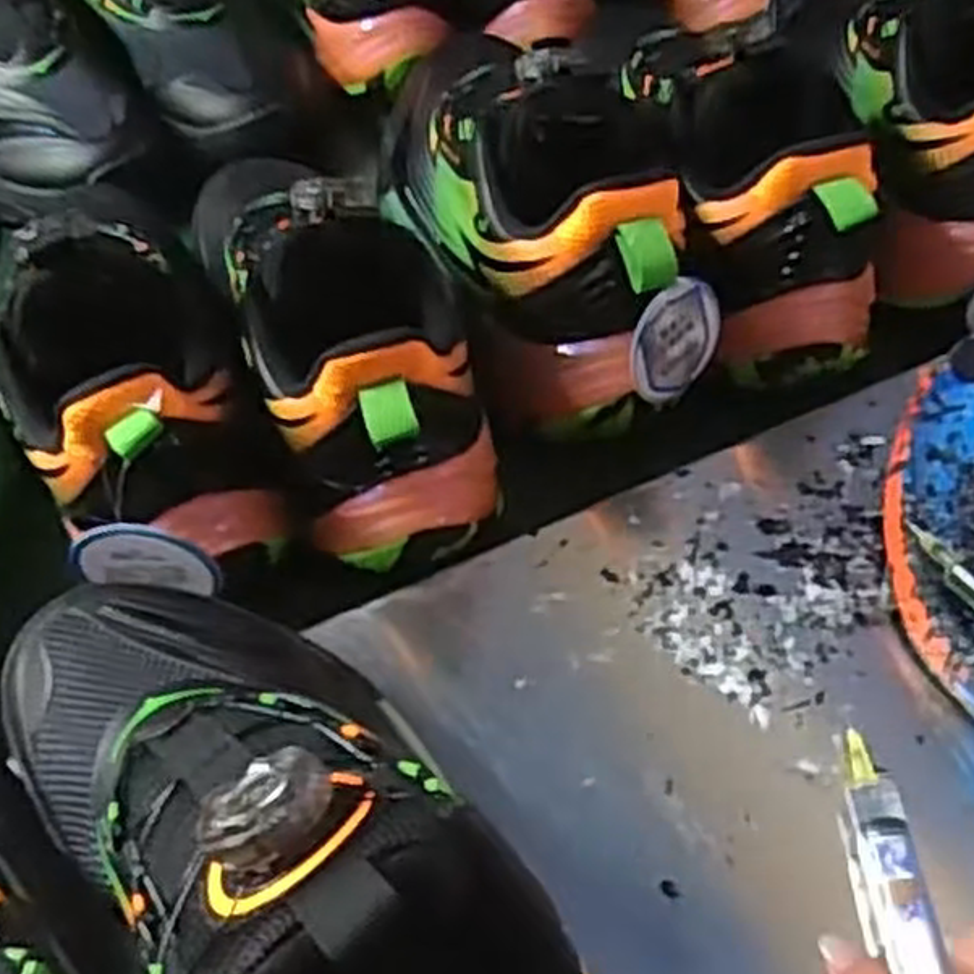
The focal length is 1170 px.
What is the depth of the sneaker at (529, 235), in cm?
52.3
